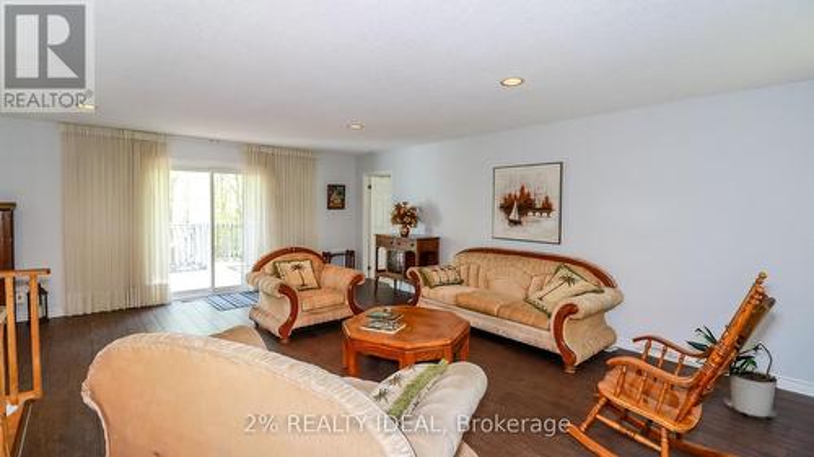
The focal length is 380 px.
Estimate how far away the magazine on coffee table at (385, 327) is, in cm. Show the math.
Opposite edges: (359, 326), (405, 327)
Physical size ≈ 36.7 cm
Apparent size = √((405 − 359)² + (327 − 326)²) = 46 px
Distance = focal length × physical size ÷ apparent size = 380 × 36.7 ÷ 46 = 303.2 cm
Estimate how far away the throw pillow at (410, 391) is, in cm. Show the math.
Opposite edges: (445, 360), (394, 419)
Physical size ≈ 30.5 cm
Apparent size = √((445 − 394)² + (419 − 360)²) = 78 px
Distance = focal length × physical size ÷ apparent size = 380 × 30.5 ÷ 78 = 148.6 cm
